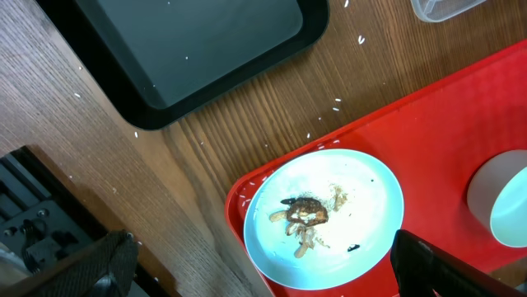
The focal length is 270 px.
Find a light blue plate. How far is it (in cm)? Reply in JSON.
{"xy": [326, 268], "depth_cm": 33.7}
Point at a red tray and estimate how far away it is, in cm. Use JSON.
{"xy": [454, 124], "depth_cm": 30.1}
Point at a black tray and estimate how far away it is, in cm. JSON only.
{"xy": [151, 106], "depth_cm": 25.1}
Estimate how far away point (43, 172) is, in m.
0.258
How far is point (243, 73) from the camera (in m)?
0.242
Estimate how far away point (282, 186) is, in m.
0.291
